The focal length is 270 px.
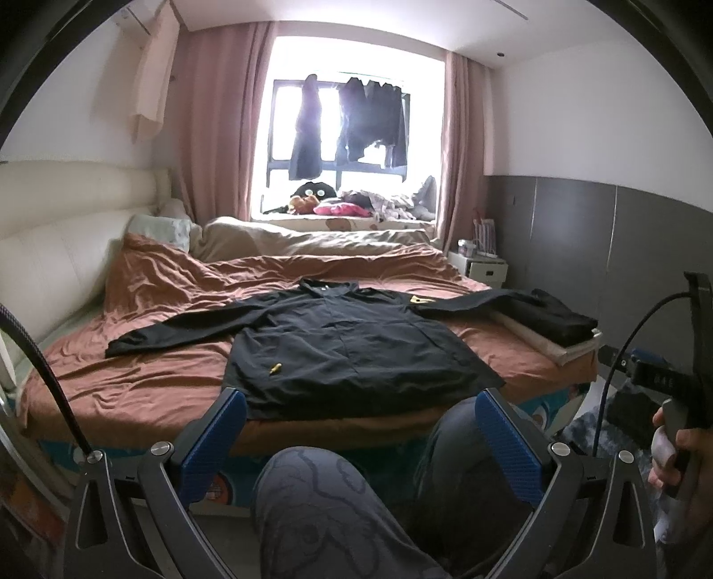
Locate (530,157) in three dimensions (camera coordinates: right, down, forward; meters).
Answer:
(1.348, -1.187, 1.590)

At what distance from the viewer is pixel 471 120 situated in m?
1.81

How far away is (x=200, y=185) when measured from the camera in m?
1.55

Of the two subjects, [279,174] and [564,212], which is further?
[279,174]

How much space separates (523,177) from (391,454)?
2187 millimetres

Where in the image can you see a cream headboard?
[48, 249]

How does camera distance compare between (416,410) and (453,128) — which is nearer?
(416,410)

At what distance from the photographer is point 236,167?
5.211ft

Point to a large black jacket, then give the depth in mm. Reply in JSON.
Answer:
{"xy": [348, 351], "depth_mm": 603}

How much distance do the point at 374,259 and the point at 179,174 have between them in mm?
1508

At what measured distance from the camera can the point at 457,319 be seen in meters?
0.82

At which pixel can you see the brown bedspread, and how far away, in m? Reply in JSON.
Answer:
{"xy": [147, 382], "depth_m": 0.427}

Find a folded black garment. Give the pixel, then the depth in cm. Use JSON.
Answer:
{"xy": [553, 311], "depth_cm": 68.1}

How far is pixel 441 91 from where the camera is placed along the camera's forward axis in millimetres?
1829

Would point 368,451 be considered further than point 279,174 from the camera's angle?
No

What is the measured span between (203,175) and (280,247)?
90.0cm

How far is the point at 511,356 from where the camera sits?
0.61 m

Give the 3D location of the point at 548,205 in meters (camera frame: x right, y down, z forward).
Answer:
(1.365, -0.744, 1.513)

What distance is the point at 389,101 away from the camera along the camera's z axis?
2007 millimetres

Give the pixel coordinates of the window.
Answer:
(351, 129)

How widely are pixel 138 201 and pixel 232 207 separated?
2.287 ft

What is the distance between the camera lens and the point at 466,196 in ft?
6.58
